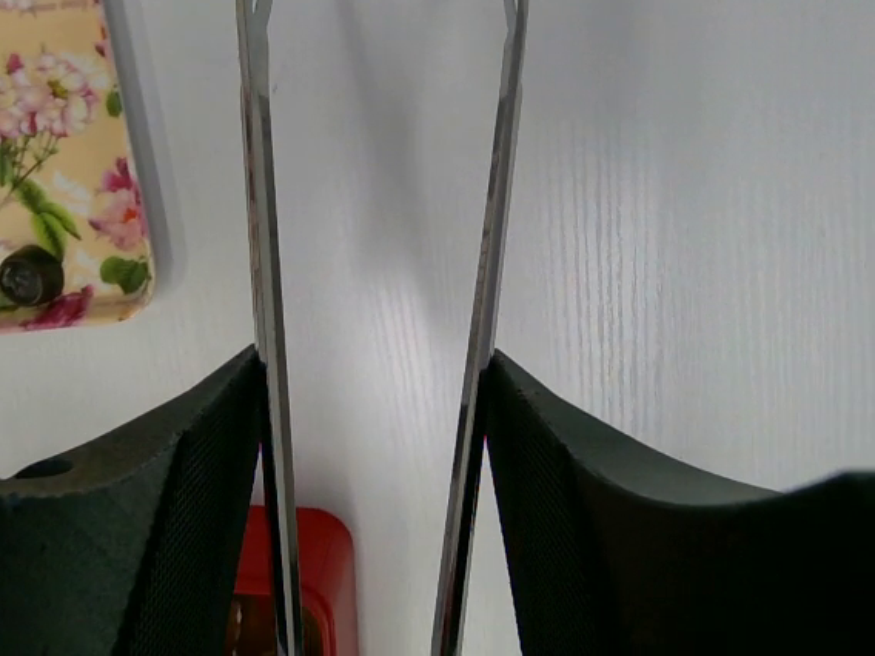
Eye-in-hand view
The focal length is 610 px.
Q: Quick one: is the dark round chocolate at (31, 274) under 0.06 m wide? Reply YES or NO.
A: YES
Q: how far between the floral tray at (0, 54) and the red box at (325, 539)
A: roughly 27.0 cm
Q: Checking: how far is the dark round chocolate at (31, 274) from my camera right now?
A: roughly 27.9 cm
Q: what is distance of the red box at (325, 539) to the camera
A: roughly 29.0 cm
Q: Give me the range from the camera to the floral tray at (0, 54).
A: roughly 26.9 cm
